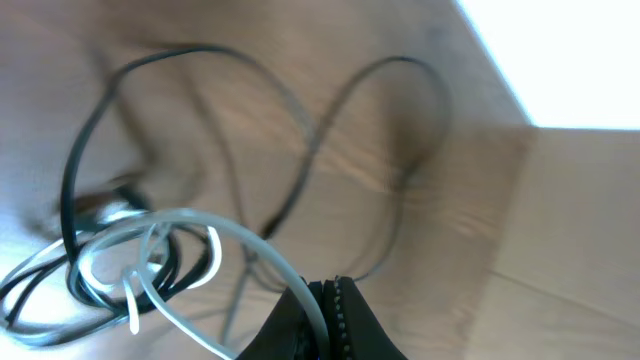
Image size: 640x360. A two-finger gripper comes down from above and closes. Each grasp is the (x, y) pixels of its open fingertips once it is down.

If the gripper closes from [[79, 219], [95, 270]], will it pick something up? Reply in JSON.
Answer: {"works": false, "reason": "slips"}

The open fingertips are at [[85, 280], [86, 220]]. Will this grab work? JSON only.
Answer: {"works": false, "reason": "slips"}

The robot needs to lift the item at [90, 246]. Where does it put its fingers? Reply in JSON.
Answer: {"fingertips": [[57, 268], [110, 261]]}

